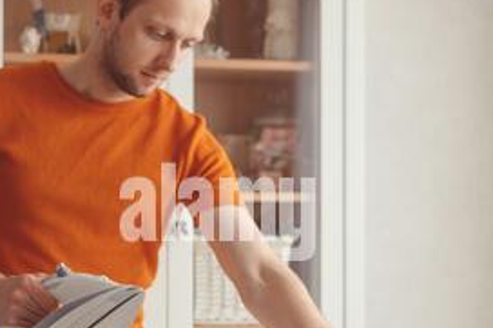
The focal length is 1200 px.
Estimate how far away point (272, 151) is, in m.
2.56
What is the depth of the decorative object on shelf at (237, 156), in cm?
255.7
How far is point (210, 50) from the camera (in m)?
2.52
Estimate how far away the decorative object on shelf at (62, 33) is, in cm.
246.5
